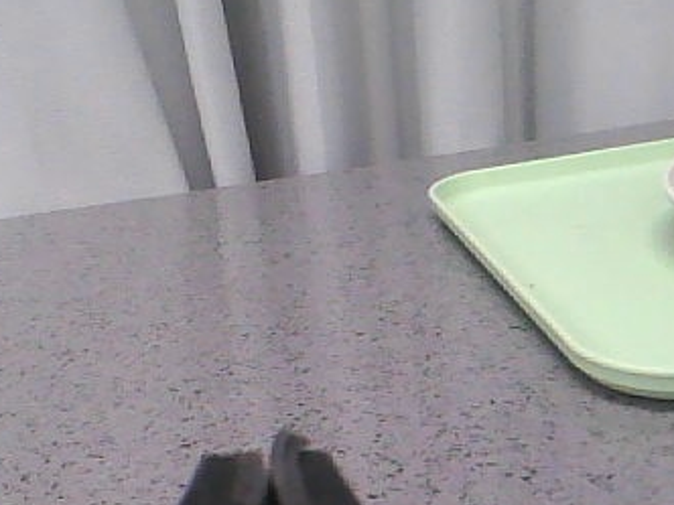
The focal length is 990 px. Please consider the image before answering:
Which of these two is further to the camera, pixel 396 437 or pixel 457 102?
pixel 457 102

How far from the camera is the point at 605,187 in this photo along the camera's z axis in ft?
1.789

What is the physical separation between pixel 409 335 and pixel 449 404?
0.060 meters

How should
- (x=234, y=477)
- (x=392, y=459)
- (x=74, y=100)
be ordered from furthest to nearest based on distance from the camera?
(x=74, y=100), (x=392, y=459), (x=234, y=477)

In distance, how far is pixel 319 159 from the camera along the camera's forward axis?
65.4 cm

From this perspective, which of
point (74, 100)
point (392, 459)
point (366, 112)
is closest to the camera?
point (392, 459)

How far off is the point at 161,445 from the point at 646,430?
15.4cm

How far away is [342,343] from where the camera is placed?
39.4cm

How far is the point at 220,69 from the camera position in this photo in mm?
619

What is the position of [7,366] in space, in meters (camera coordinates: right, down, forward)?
(-0.138, 0.048, 0.407)

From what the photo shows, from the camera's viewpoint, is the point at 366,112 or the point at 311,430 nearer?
the point at 311,430

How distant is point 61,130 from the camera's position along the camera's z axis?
621 mm

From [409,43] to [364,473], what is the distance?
0.402 meters

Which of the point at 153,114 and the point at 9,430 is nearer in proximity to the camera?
the point at 9,430

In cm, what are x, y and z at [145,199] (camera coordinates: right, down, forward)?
(-12.5, -3.5, 64.4)

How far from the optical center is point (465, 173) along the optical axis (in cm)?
56.0

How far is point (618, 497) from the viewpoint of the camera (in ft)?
0.907

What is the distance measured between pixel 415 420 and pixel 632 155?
0.305 meters

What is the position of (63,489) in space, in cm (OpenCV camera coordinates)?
(-8.7, 7.5, 30.9)

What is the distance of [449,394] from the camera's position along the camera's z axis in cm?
34.4

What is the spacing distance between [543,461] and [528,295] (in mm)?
103

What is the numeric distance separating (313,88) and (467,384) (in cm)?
32.8

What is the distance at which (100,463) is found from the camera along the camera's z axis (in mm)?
322
